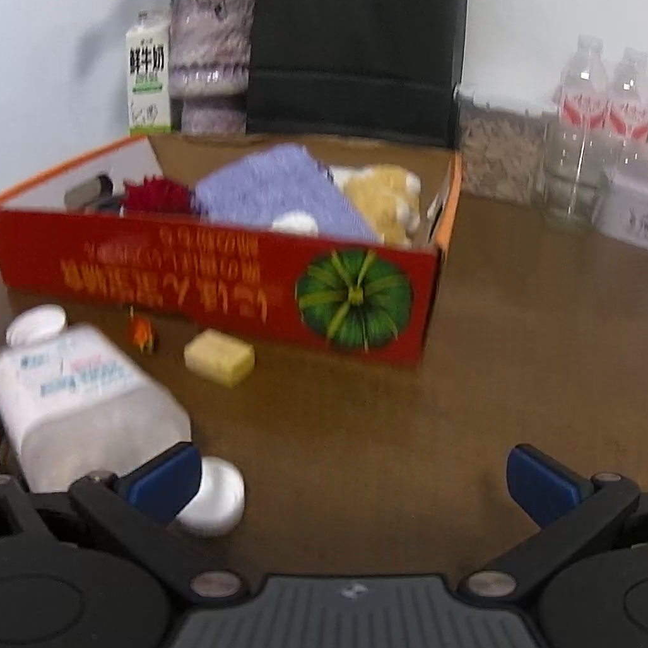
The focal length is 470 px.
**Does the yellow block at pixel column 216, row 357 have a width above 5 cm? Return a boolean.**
false

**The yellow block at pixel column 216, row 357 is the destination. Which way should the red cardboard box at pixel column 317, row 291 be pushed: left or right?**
left

